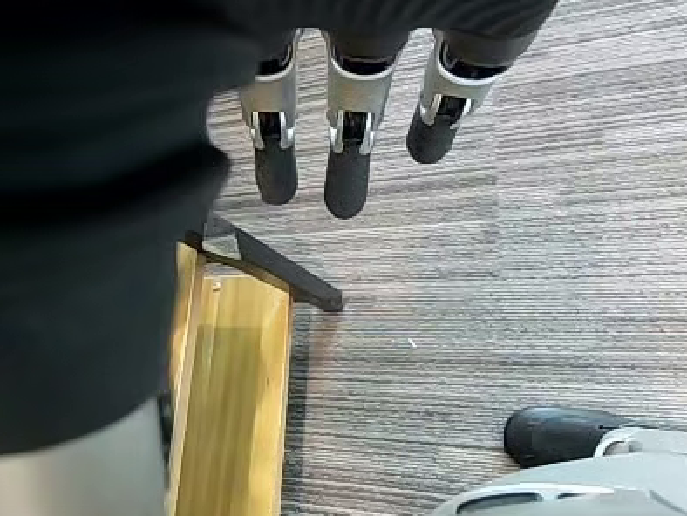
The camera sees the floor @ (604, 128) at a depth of 21.9 inches.
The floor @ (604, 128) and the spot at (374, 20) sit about 22.3 inches from each other.
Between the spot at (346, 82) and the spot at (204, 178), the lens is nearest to the spot at (204, 178).
